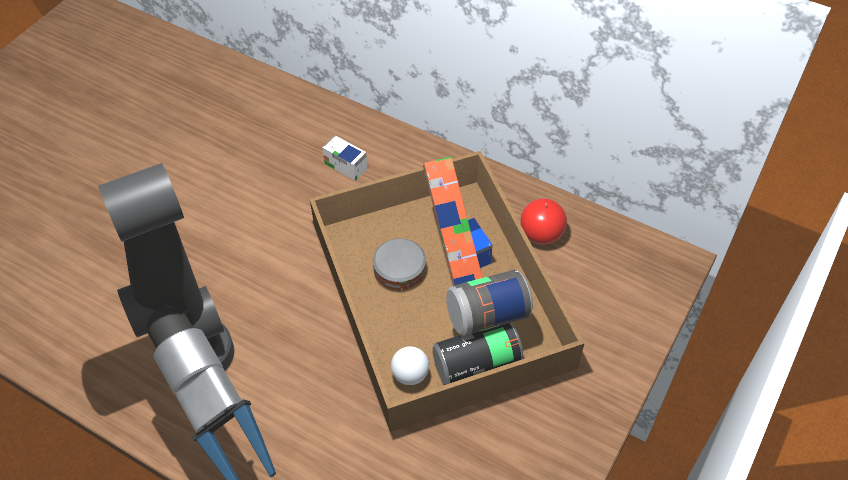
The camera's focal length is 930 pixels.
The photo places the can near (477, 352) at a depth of 134 centimetres.
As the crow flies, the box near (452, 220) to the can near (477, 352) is 21 centimetres.
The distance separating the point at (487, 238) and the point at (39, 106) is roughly 90 centimetres.
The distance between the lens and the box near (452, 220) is 142 centimetres.
